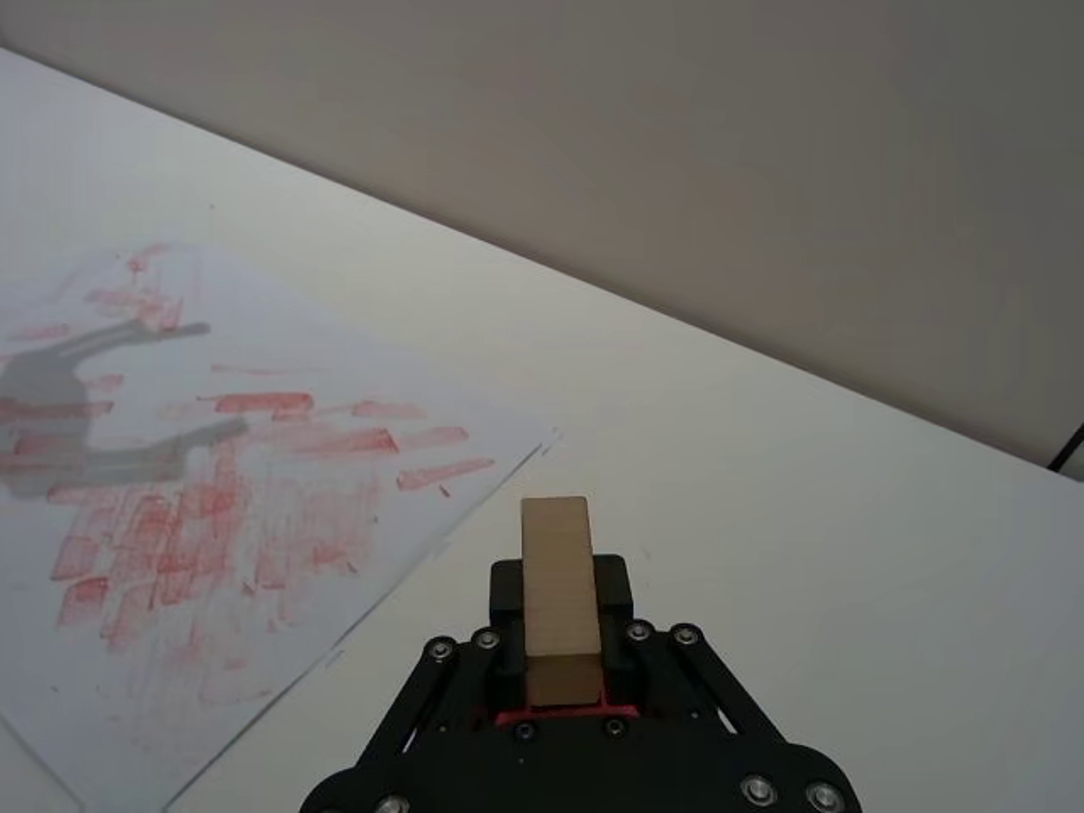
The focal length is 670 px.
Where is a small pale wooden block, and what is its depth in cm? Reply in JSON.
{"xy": [559, 593], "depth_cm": 15.2}
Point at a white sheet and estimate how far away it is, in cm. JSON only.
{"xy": [188, 492], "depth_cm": 25.4}
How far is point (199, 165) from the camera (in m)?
0.480
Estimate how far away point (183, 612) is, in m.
0.215
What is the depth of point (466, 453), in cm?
28.5
